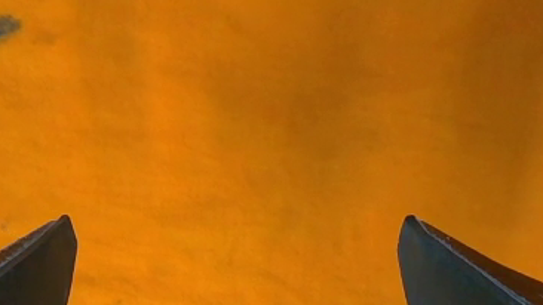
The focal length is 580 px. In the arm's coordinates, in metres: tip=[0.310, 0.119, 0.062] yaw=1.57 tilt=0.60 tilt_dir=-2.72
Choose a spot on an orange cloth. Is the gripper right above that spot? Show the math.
Orange cloth: pixel (315, 19)
Spot straight below the gripper: (276, 170)
Gap right in the image ~ 0.011 m
Gap up in the image ~ 0.050 m
Image right, in the arm's axes = (cos(yaw), sin(yaw)) = (cos(1.57), sin(1.57)) = (0.001, 1.000)
Image up, in the arm's axes = (-sin(yaw), cos(yaw)) = (-1.000, 0.001)
Move = gap right * image right + gap up * image up = 0.011 * (0.001, 1.000) + 0.050 * (-1.000, 0.001) = (-0.050, 0.011) m
Target = tip + move = (0.310, 0.119) + (-0.050, 0.011) = (0.260, 0.130) m
Distance to move = sqrt((-0.050)**2 + 0.011**2) = 0.051 m
Lined up (within 0.02 m)? 0.051 >= 0.02, so no
